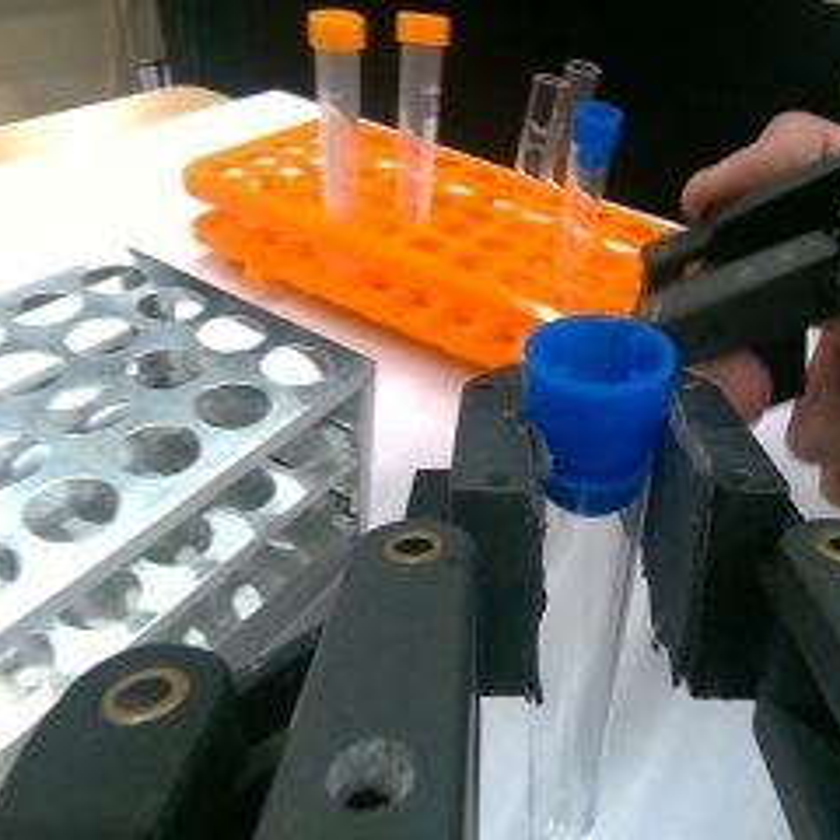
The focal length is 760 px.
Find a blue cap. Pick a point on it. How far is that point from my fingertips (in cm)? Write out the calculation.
Where the fingertips would meet: at (574, 433), depth ≈ 11.2 cm
Blue cap: at (596, 358), depth ≈ 11.3 cm
Ahead = object depth - fingertip depth = 11.3 - 11.2 = 0.1 cm
Right of the fingertips ≈ 0.3 cm
Down from the fingertips ≈ -1.1 cm
Distance = sqrt(ahead^2 + right^2 + down^2) = sqrt(0.1^2 + 0.3^2 + (-1.1)^2) = 1.1 cm
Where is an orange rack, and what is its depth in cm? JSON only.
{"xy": [453, 278], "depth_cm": 31.5}
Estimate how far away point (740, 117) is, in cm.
102.0
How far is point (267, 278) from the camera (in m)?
0.381
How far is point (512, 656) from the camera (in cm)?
8.5
